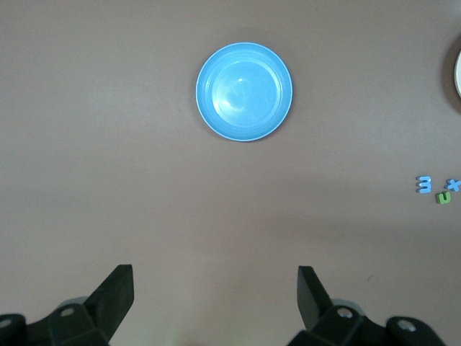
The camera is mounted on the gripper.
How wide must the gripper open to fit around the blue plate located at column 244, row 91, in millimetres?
202 millimetres.
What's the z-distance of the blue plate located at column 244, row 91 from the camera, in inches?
23.4 inches.
